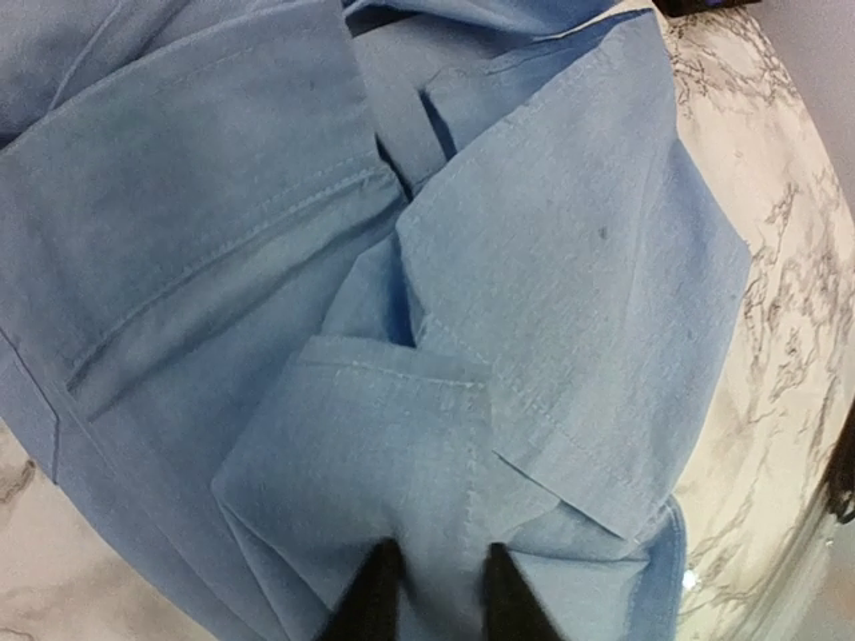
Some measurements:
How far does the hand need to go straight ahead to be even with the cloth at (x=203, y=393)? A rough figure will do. 3 centimetres
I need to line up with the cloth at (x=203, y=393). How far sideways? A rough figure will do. left by 6 centimetres
